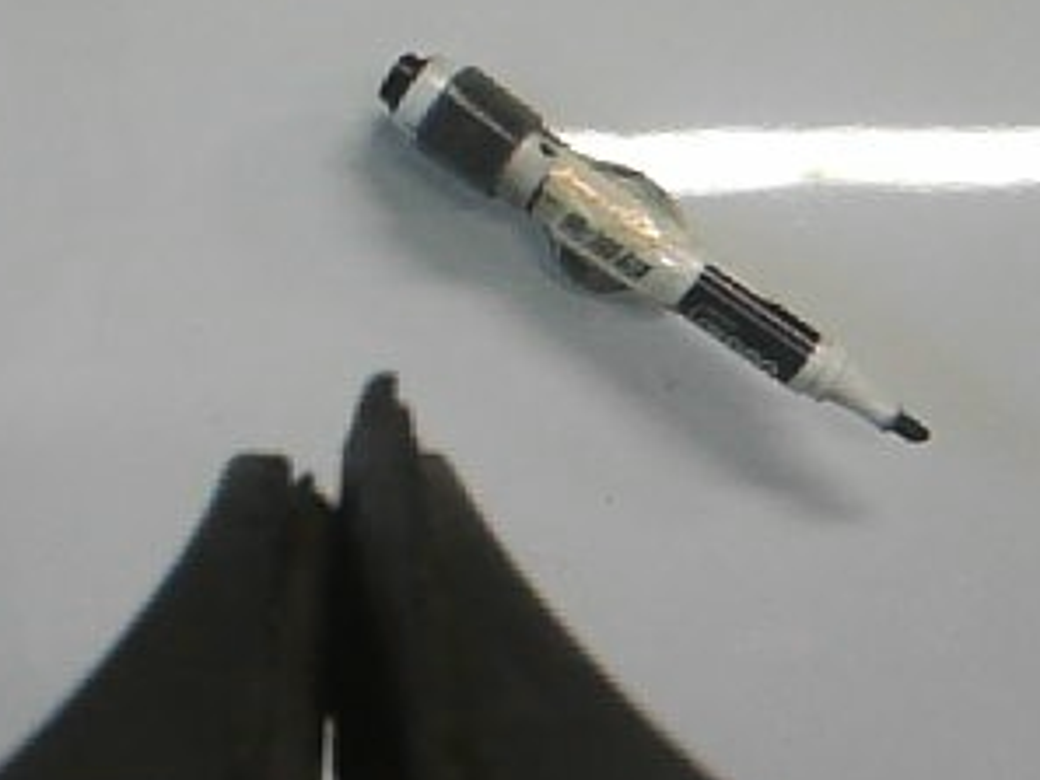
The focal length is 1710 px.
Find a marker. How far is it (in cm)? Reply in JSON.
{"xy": [611, 225], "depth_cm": 37.1}
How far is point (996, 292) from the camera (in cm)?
39.3
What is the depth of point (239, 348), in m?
0.398
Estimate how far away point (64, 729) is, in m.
0.084
